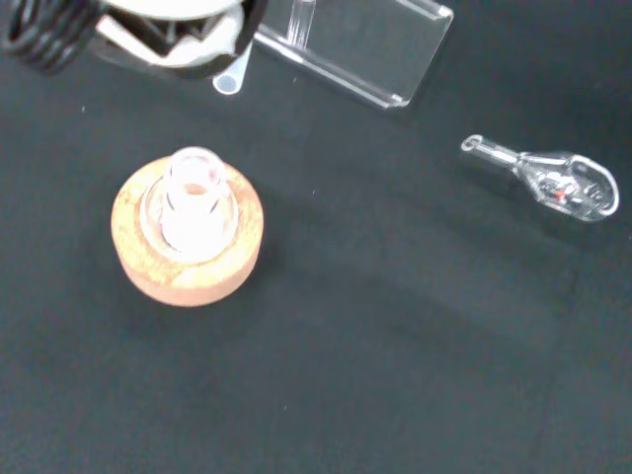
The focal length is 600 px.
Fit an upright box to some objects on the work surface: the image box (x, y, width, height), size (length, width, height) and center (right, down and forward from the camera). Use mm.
1. round wooden stand: [112, 158, 152, 149], [77, 73, 31], [-70, 0, 330] mm

